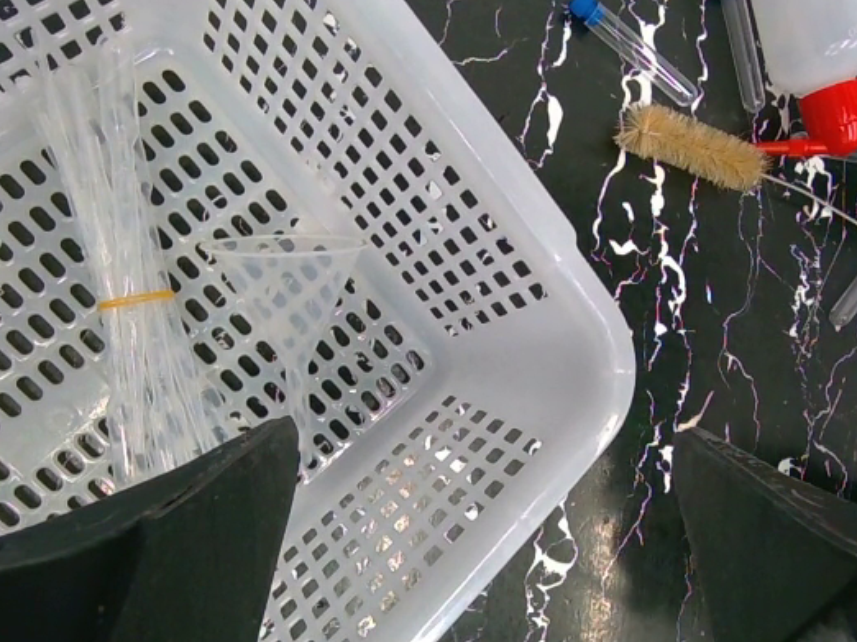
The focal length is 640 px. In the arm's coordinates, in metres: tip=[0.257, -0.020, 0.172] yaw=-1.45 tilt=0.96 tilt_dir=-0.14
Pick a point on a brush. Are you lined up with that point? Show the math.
Brush: pixel (655, 132)
Where the gripper would land if lowered straight down: (370, 410)
Error right in the image ≈ 0.143 m
Error up in the image ≈ 0.147 m
Image right, in the arm's axes = (cos(yaw), sin(yaw)) = (cos(-1.45), sin(-1.45)) = (0.121, -0.993)
Image up, in the arm's axes = (-sin(yaw), cos(yaw)) = (0.993, 0.121)
Move = error right · image right + error up · image up = 0.143 · (0.121, -0.993) + 0.147 · (0.993, 0.121) = (0.163, -0.124) m
Target = tip + move = (0.257, -0.020) + (0.163, -0.124) = (0.420, -0.144) m
Length of the move = √(0.163² + (-0.124)²) = 0.205 m
Lined up (within 0.02 m)? 0.205 ≥ 0.02, so no
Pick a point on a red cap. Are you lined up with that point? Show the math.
Red cap: pixel (834, 112)
Where the gripper would land if lowered straight down: (370, 410)
Error right in the image ≈ 0.248 m
Error up in the image ≈ 0.168 m
Image right, in the arm's axes = (cos(yaw), sin(yaw)) = (cos(-1.45), sin(-1.45)) = (0.121, -0.993)
Image up, in the arm's axes = (-sin(yaw), cos(yaw)) = (0.993, 0.121)
Move = error right · image right + error up · image up = 0.248 · (0.121, -0.993) + 0.168 · (0.993, 0.121) = (0.197, -0.226) m
Target = tip + move = (0.257, -0.020) + (0.197, -0.226) = (0.454, -0.246) m
Length of the move = √(0.197² + (-0.226)²) = 0.300 m
Lined up (within 0.02 m)? 0.300 ≥ 0.02, so no
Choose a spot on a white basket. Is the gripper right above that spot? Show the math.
White basket: pixel (302, 104)
Where the gripper would land if lowered straight down: (370, 410)
Error right in the image ≈ -0.038 m
Error up in the image ≈ 0.120 m
Image right, in the arm's axes = (cos(yaw), sin(yaw)) = (cos(-1.45), sin(-1.45)) = (0.121, -0.993)
Image up, in the arm's axes = (-sin(yaw), cos(yaw)) = (0.993, 0.121)
Move = error right · image right + error up · image up = -0.038 · (0.121, -0.993) + 0.120 · (0.993, 0.121) = (0.115, 0.052) m
Target = tip + move = (0.257, -0.020) + (0.115, 0.052) = (0.372, 0.032) m
Length of the move = √(0.115² + 0.052²) = 0.126 m
Lined up (within 0.02 m)? 0.126 ≥ 0.02, so no
